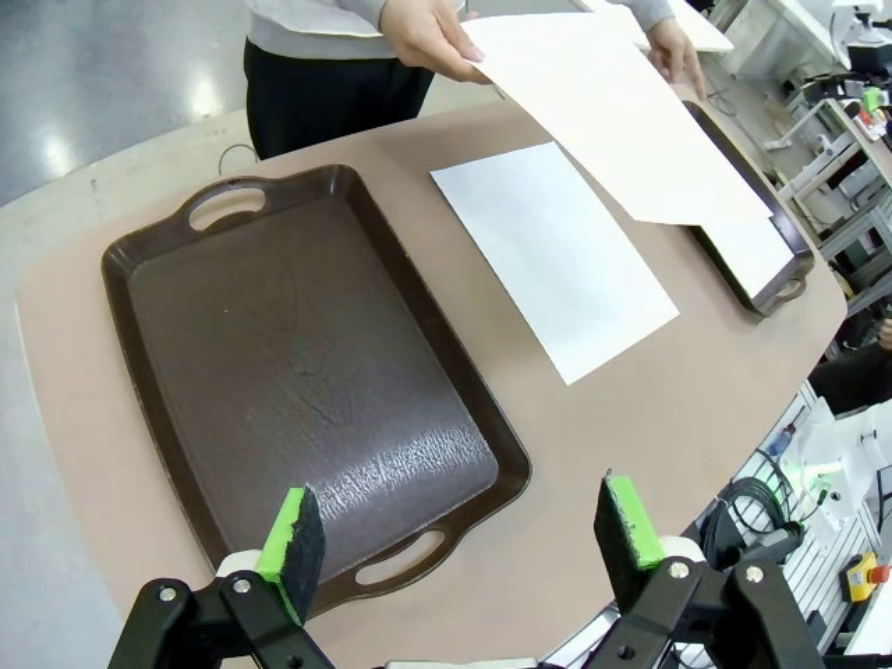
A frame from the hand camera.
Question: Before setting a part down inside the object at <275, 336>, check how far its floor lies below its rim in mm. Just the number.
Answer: 20

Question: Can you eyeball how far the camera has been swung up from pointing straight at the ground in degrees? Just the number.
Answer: 28

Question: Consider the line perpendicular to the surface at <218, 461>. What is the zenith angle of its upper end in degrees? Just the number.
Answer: 1

